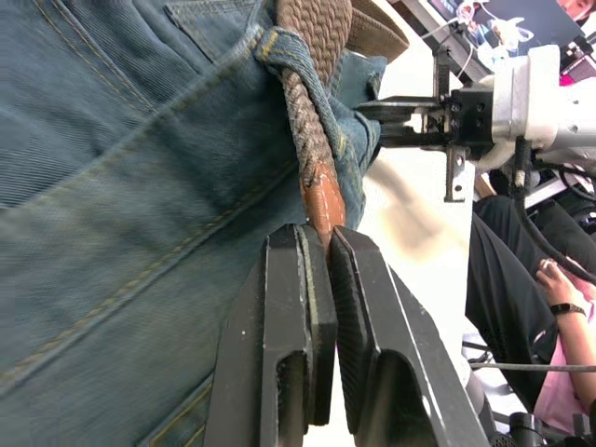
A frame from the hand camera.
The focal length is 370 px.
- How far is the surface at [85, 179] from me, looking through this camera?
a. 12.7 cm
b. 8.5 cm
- a
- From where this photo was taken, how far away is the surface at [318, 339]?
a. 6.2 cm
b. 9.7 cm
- a
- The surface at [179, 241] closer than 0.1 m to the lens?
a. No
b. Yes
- a
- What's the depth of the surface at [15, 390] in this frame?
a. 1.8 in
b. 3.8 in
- b
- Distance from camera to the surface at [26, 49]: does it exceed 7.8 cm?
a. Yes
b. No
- a
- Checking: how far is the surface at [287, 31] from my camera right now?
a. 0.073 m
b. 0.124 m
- b
